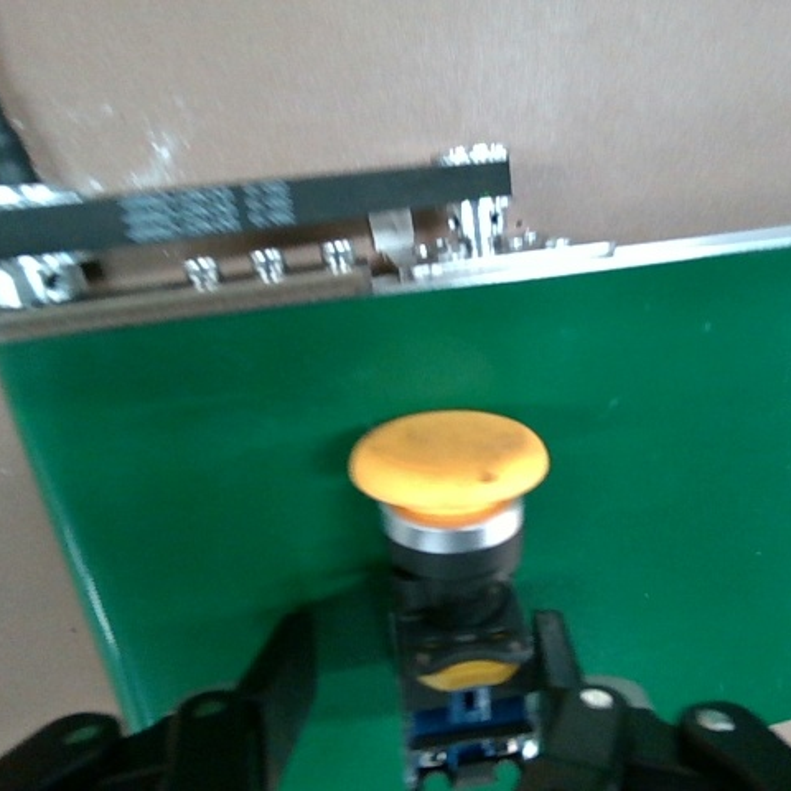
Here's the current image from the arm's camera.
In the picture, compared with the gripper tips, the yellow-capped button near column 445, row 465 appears higher.
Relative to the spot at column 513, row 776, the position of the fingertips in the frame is higher.
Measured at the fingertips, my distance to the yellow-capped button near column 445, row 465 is 6.2cm.
